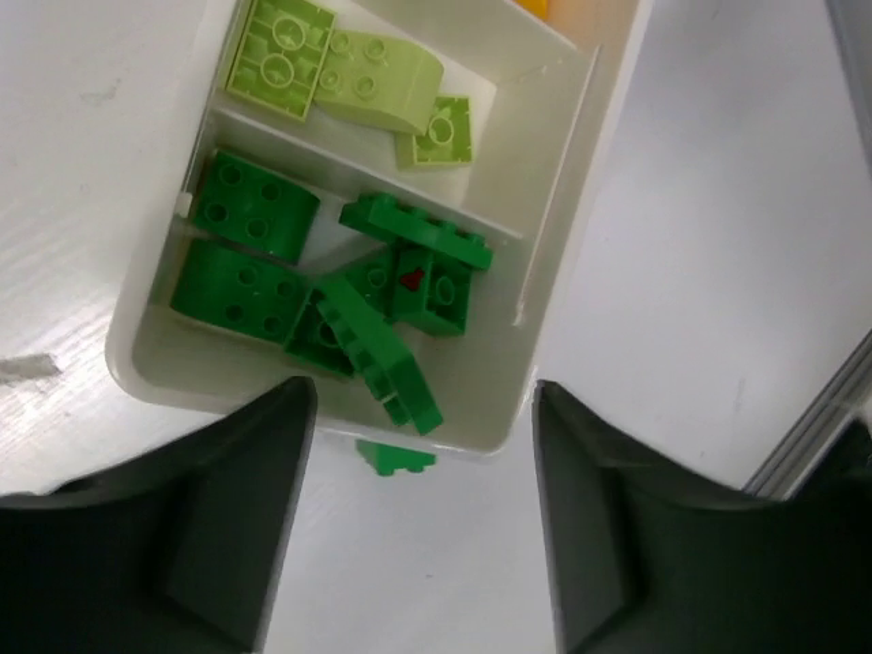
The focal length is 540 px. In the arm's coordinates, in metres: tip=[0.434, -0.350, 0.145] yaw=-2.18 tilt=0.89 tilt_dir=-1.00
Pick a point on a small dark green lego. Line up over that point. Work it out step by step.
Small dark green lego: at (250, 205)
Spot straight below the gripper: (336, 357)
Error right in the image ≈ -0.033 m
Error up in the image ≈ 0.063 m
Image right, in the arm's axes = (cos(yaw), sin(yaw)) = (cos(-2.18), sin(-2.18)) = (-0.572, -0.820)
Image up, in the arm's axes = (-sin(yaw), cos(yaw)) = (0.820, -0.572)
Move = error right × image right + error up × image up = -0.033 × (-0.572, -0.820) + 0.063 × (0.820, -0.572) = (0.071, -0.009) m
Target = tip + move = (0.434, -0.350) + (0.071, -0.009) = (0.505, -0.359) m
Distance to move = √(0.071² + (-0.009)²) = 0.072 m
Lined up already (within 0.02 m)? 0.072 ≥ 0.02, so no
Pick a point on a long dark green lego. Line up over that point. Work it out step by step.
Long dark green lego: at (376, 217)
Spot straight below the gripper: (336, 357)
Error right in the image ≈ 0.014 m
Error up in the image ≈ 0.057 m
Image right, in the arm's axes = (cos(yaw), sin(yaw)) = (cos(-2.18), sin(-2.18)) = (-0.572, -0.820)
Image up, in the arm's axes = (-sin(yaw), cos(yaw)) = (0.820, -0.572)
Move = error right × image right + error up × image up = 0.014 × (-0.572, -0.820) + 0.057 × (0.820, -0.572) = (0.039, -0.044) m
Target = tip + move = (0.434, -0.350) + (0.039, -0.044) = (0.473, -0.394) m
Distance to move = √(0.039² + (-0.044)²) = 0.059 m
Lined up already (within 0.02 m)? 0.059 ≥ 0.02, so no
